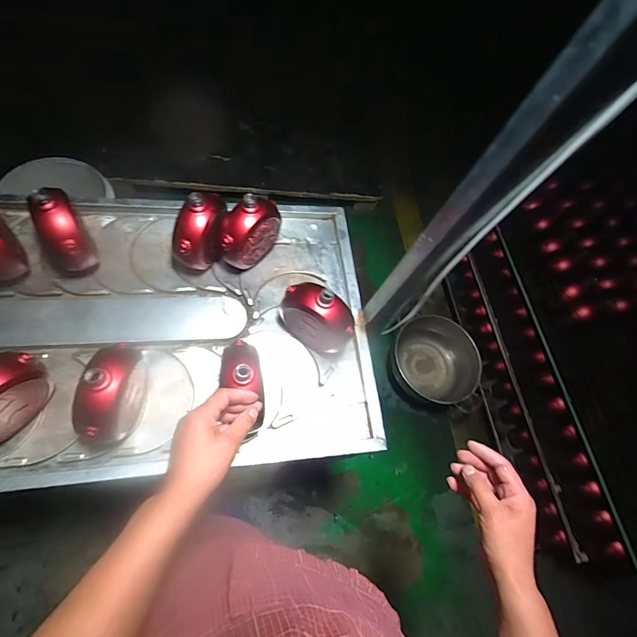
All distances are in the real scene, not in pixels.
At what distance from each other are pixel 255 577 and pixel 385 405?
104.8 cm

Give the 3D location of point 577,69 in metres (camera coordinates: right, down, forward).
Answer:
(0.204, -0.196, 0.291)

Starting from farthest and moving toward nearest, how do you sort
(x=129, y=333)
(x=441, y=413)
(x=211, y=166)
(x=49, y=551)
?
(x=211, y=166), (x=441, y=413), (x=49, y=551), (x=129, y=333)

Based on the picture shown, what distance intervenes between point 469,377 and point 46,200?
1339 millimetres

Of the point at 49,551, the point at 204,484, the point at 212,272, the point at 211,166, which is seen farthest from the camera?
the point at 211,166

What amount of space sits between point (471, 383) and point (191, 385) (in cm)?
108.2

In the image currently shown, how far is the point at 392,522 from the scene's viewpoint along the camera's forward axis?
1267 mm

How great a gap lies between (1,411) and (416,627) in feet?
4.25

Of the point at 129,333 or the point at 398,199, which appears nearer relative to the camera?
the point at 129,333

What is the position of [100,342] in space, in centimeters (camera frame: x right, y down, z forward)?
(-37.6, 4.2, 64.0)

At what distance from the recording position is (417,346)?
1.46 meters

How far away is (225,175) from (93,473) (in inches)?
53.62

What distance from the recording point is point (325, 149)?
164.5 centimetres

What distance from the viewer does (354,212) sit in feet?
5.71

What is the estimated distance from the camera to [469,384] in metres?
1.37

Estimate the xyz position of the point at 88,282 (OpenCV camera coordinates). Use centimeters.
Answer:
(-42.7, -6.6, 68.7)

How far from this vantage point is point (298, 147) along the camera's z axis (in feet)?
5.31

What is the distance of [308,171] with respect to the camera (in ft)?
5.44

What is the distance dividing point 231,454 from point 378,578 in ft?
3.73

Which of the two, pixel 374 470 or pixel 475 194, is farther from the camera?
pixel 374 470

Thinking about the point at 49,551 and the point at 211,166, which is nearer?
the point at 49,551

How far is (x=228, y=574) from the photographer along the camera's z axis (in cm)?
38.4

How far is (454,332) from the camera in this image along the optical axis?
1.42 m
